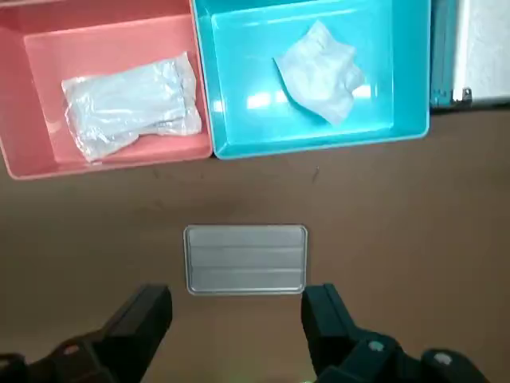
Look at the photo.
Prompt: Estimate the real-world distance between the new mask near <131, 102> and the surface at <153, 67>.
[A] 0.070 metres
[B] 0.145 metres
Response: [A]

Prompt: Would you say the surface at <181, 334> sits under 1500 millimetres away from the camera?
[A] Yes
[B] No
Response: [A]

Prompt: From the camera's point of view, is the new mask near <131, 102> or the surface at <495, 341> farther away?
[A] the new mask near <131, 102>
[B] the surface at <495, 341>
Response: [B]

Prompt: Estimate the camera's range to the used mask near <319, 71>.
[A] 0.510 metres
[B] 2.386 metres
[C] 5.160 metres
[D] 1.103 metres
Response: [A]

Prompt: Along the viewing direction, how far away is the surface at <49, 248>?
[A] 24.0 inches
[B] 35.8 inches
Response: [A]

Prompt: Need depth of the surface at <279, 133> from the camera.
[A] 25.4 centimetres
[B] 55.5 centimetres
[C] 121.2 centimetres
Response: [B]

